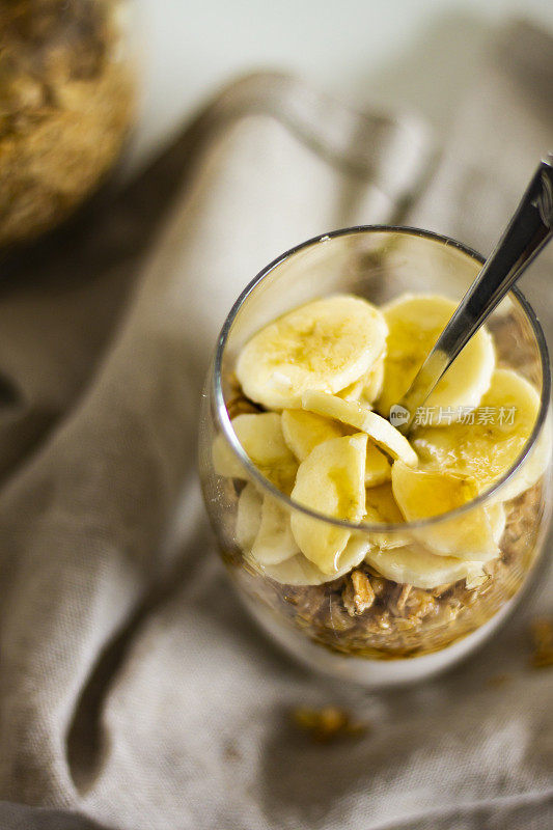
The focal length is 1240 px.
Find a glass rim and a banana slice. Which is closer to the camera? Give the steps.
Glass rim: at (346, 523), depth ≈ 25.7 cm
Banana slice: at (311, 351), depth ≈ 29.4 cm
Depths: 25.7 < 29.4
Answer: glass rim
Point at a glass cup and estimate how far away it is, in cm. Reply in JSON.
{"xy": [374, 600], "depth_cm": 27.6}
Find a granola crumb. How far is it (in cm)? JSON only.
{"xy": [327, 723], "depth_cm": 33.9}
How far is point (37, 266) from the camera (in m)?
0.403
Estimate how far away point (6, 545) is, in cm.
34.5
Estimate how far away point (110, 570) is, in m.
0.334
